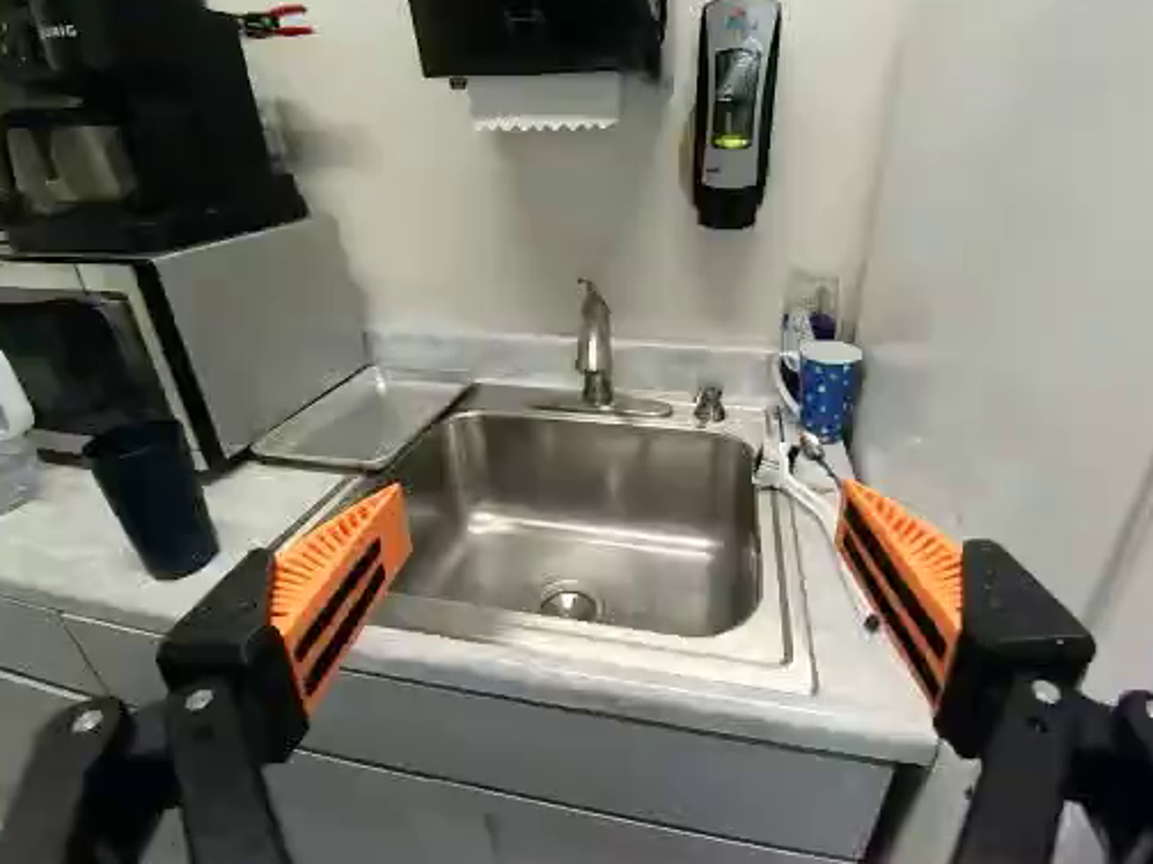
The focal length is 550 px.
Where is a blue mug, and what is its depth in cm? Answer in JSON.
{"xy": [828, 363], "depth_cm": 77.9}
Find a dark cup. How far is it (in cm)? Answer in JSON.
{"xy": [140, 464], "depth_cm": 55.3}
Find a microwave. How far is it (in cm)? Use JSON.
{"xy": [221, 338], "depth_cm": 76.3}
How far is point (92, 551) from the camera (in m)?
0.660
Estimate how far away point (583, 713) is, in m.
0.505
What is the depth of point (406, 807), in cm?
63.9
